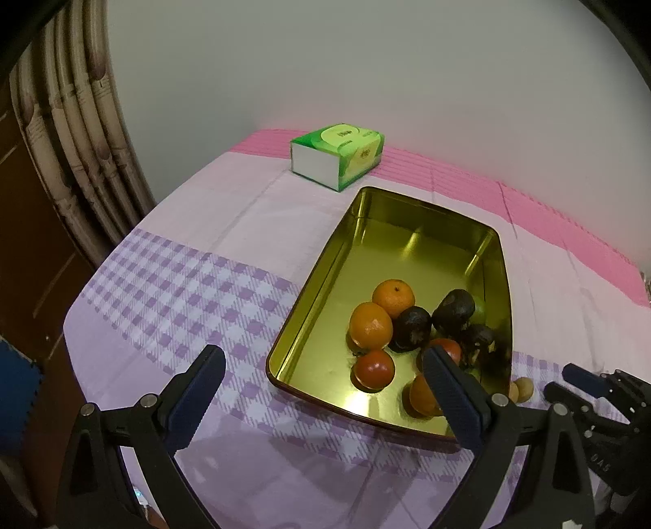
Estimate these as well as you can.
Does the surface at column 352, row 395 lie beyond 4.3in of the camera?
yes

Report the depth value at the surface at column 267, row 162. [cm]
about 41.1cm

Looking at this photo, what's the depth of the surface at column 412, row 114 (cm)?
about 40.0cm

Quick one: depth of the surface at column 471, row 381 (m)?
about 0.077m

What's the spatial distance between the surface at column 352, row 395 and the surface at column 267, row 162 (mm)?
about 398mm

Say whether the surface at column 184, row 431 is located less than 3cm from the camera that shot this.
no

